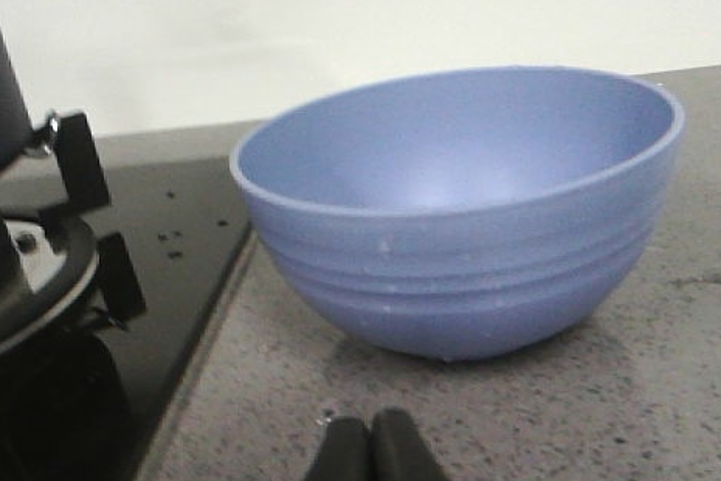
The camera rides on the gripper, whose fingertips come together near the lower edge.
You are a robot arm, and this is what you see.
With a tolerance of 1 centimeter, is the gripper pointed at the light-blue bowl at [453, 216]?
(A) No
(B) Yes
(A) No
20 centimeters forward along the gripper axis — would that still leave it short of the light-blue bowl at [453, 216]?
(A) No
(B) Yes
(A) No
